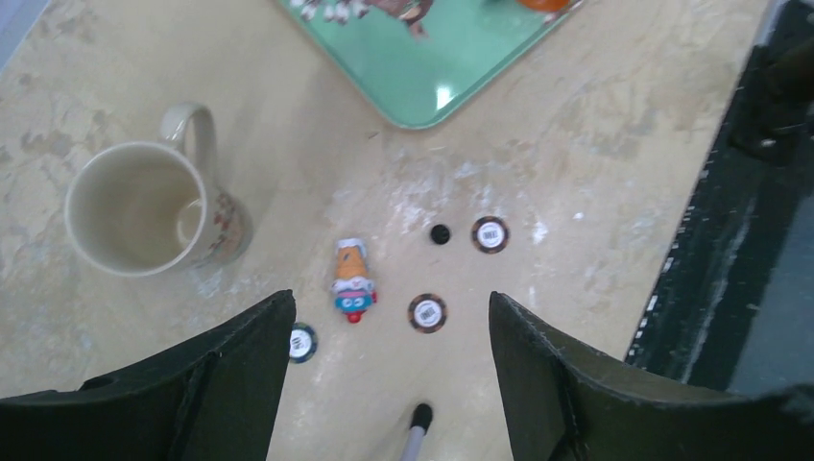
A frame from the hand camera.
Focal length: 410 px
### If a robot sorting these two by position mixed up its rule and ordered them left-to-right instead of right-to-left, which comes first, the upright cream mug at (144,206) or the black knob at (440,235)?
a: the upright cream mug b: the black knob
a

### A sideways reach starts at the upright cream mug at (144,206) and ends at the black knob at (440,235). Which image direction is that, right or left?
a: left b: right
b

